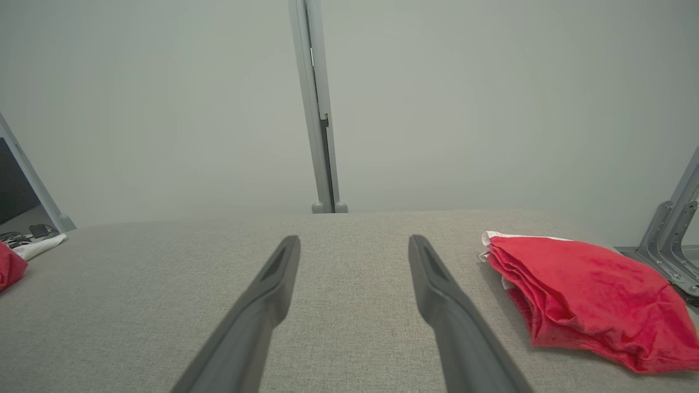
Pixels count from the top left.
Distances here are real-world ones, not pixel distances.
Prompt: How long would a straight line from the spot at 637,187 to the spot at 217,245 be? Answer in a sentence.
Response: The segment joining the spot at 637,187 and the spot at 217,245 has a length of 42.2 inches.

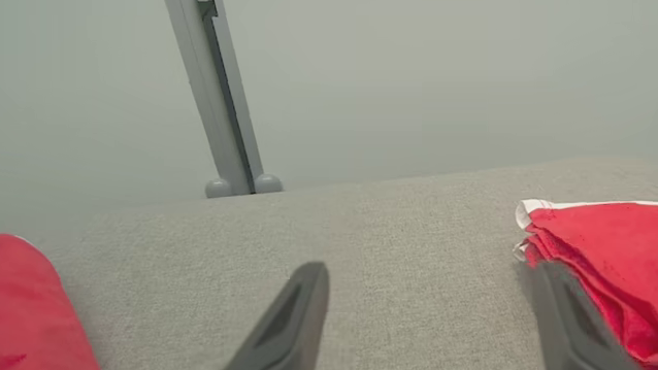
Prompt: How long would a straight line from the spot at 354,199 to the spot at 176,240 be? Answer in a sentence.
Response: The segment joining the spot at 354,199 and the spot at 176,240 has a length of 5.6 inches.

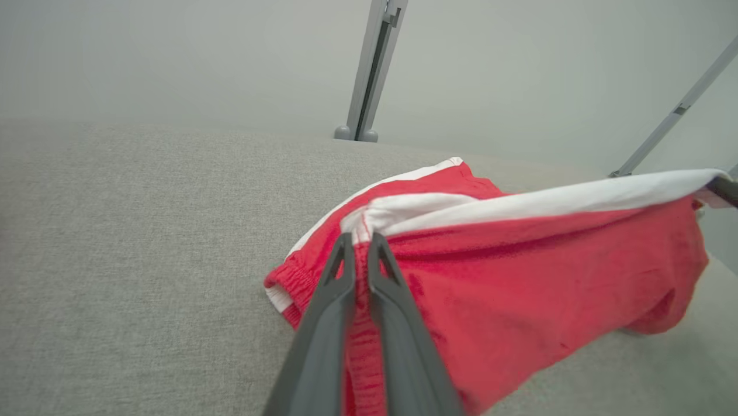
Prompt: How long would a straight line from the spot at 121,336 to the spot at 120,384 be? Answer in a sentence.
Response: The segment joining the spot at 121,336 and the spot at 120,384 has a length of 1.1 inches.

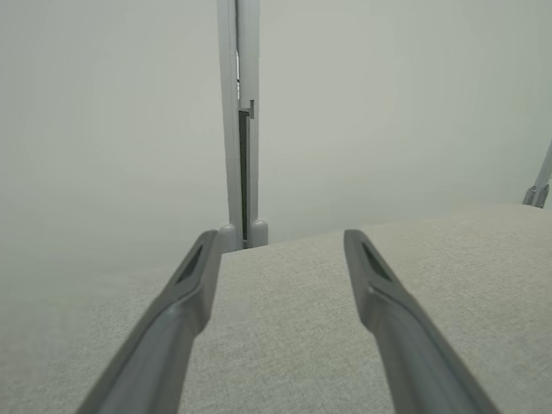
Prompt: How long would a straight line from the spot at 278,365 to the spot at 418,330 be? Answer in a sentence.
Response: The segment joining the spot at 278,365 and the spot at 418,330 has a length of 7.2 inches.

